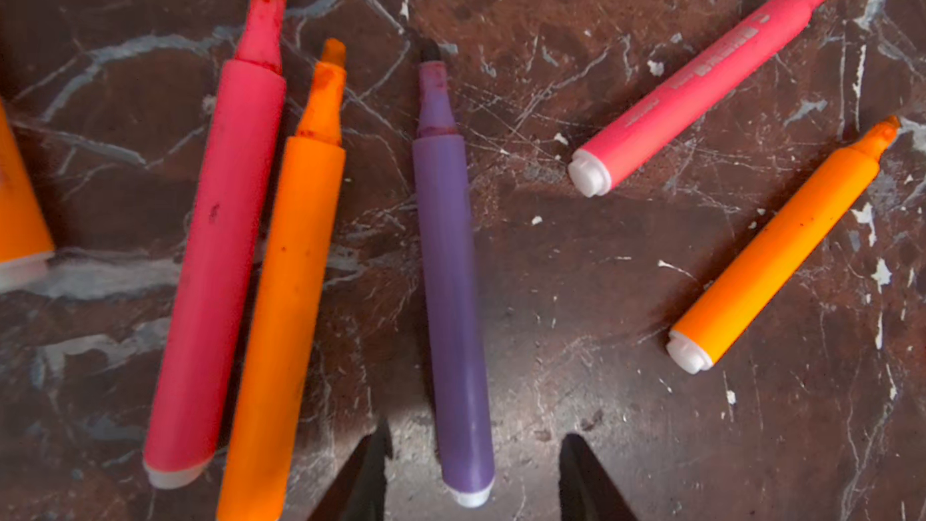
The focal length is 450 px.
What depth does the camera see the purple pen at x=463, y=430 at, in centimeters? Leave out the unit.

12.5

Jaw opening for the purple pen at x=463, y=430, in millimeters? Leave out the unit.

14

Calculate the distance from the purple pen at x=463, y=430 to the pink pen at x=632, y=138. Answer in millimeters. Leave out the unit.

93

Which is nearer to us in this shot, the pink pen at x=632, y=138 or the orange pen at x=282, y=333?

orange pen

